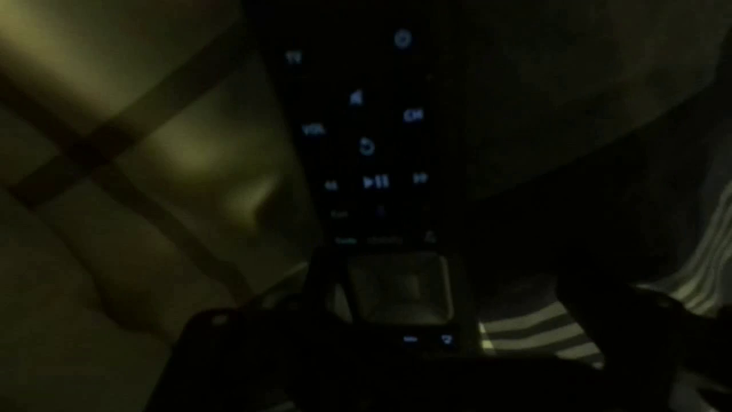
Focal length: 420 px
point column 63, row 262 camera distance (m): 0.137
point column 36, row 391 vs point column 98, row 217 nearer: point column 36, row 391
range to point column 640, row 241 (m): 0.151
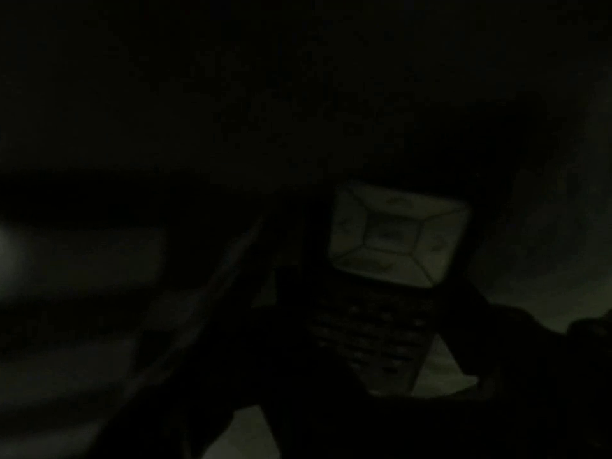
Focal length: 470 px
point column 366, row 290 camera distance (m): 0.139
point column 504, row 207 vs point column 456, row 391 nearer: point column 504, row 207
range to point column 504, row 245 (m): 0.162
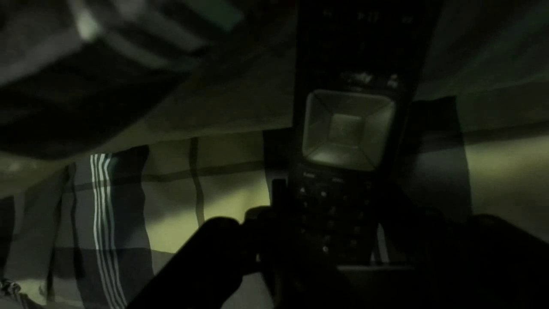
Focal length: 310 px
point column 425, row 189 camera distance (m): 0.223
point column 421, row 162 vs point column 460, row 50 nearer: point column 460, row 50
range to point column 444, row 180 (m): 0.218
